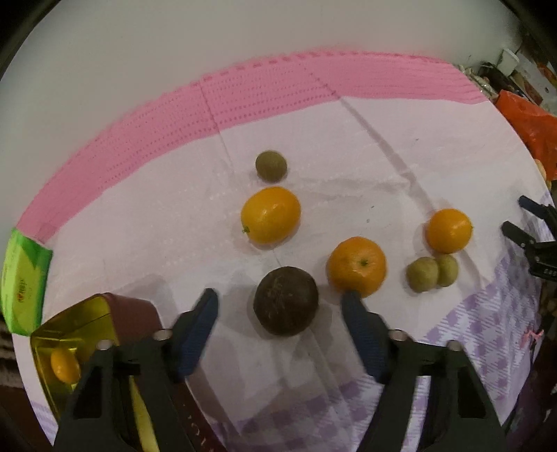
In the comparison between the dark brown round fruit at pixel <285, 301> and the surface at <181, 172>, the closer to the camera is the dark brown round fruit at pixel <285, 301>.
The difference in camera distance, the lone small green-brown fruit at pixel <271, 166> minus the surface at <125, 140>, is -2.1 in.
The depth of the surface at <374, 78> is 9.2 in.
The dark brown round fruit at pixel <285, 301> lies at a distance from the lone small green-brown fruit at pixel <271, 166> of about 3.9 in.
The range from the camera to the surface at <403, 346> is 2.6 in.
